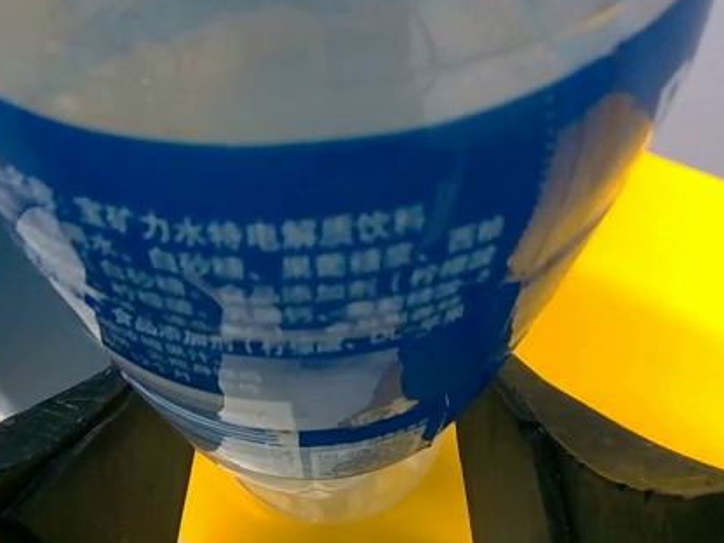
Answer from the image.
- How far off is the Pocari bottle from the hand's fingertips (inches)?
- It measures 4.1 inches.
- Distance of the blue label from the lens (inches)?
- I'd say 2.3 inches.
